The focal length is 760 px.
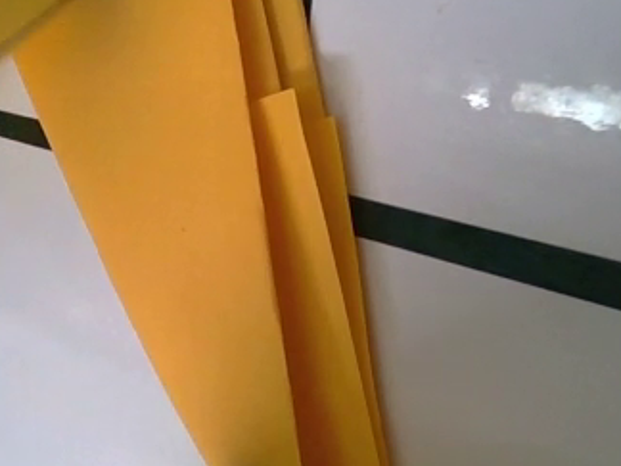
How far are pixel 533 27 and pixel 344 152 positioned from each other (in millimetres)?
21

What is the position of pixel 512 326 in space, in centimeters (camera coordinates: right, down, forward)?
(1.8, 0.9, 7.1)

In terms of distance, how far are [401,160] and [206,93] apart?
22 millimetres

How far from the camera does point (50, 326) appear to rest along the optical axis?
0.369ft

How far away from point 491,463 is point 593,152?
31 millimetres

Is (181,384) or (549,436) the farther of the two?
(181,384)

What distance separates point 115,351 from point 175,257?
24mm

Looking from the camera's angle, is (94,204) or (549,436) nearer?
(549,436)

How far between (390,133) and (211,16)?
0.022 metres

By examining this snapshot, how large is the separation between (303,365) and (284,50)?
3.3 cm

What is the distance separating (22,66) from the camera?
3.92 inches

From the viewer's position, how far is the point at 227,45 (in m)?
0.078

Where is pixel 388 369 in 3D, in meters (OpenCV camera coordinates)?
(0.008, 0.014, 0.079)

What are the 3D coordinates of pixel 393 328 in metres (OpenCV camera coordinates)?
(0.008, 0.010, 0.078)

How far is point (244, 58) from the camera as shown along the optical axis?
0.255ft

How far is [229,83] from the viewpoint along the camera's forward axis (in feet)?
0.259

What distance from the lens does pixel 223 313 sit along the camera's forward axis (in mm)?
85

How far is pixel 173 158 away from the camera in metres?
0.085

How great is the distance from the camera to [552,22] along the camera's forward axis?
0.217 ft

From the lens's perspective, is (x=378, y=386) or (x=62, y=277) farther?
(x=62, y=277)

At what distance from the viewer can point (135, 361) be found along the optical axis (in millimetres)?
102
